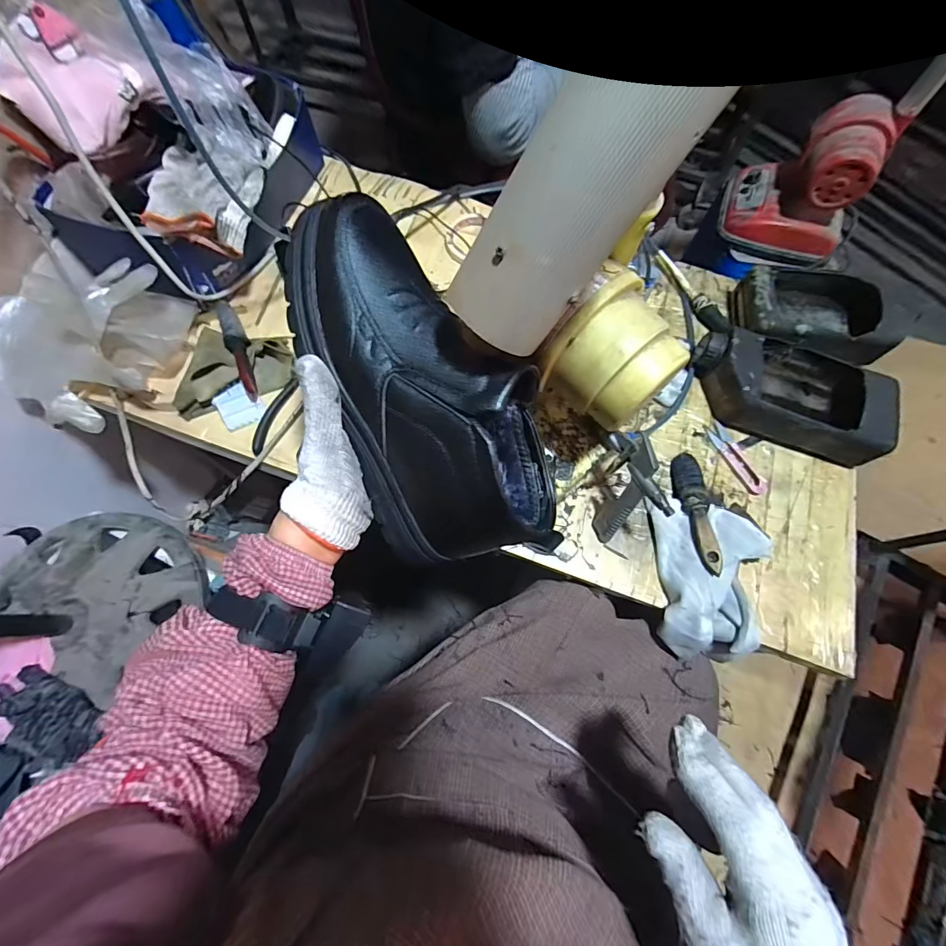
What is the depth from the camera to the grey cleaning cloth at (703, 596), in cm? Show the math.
Edges: (714, 504), (714, 658)
True size across the line of sight: about 17.2 cm
Apparent size = 658 - 504 = 154 px
Focal length: about 420 px
Depth = focal length * true size / apparent size = 420 * 17.2 / 154 = 46.9 cm
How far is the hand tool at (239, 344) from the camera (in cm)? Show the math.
Edges: (216, 304), (258, 396)
True size across the line of sight: about 12.5 cm
Apparent size = sqrt((258 - 216)^2 + (396 - 304)^2) = 101 px
Depth = focal length * true size / apparent size = 420 * 12.5 / 101 = 52.0 cm
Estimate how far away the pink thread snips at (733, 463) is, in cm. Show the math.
Edges: (709, 426), (761, 495)
True size across the line of sight: about 10.6 cm
Apparent size = sqrt((761 - 709)^2 + (495 - 426)^2) = 86 px
Depth = focal length * true size / apparent size = 420 * 10.6 / 86 = 51.8 cm
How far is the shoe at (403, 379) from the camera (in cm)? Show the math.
Edges: (335, 196), (504, 547)
True size across the line of sight: about 29.4 cm
Apparent size = sqrt((504 - 335)^2 + (547 - 196)^2) = 390 px
Depth = focal length * true size / apparent size = 420 * 29.4 / 390 = 31.7 cm
